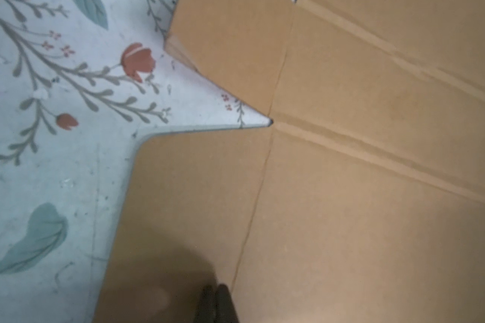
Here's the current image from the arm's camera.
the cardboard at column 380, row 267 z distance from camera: 0.114 m
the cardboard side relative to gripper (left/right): right
